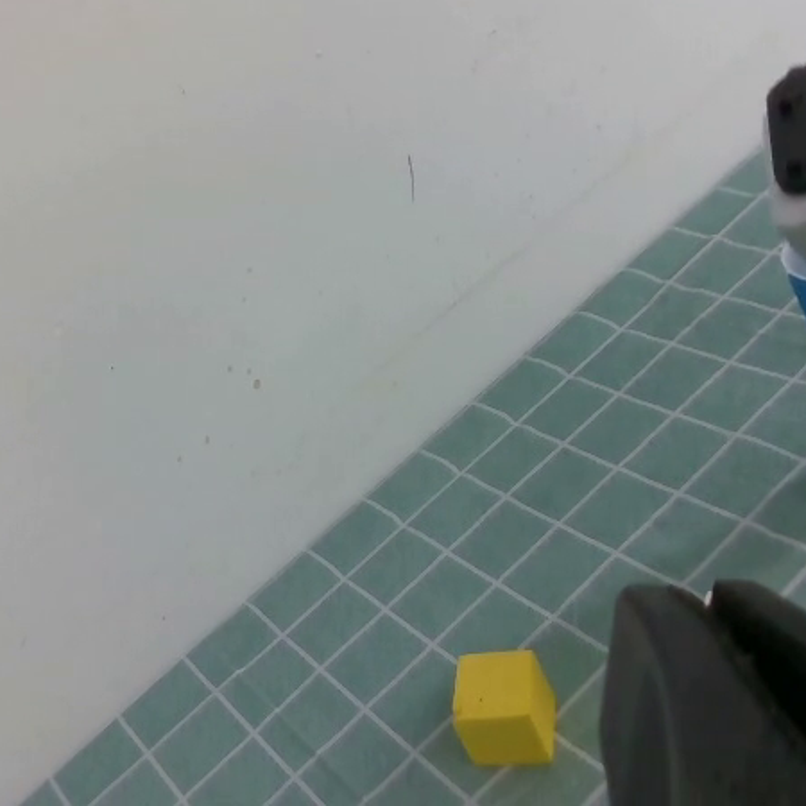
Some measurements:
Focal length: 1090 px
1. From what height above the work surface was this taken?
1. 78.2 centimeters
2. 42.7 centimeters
2.
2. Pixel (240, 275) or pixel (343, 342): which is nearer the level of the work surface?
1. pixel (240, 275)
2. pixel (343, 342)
2.
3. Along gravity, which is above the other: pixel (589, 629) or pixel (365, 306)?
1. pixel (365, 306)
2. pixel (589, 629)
1.
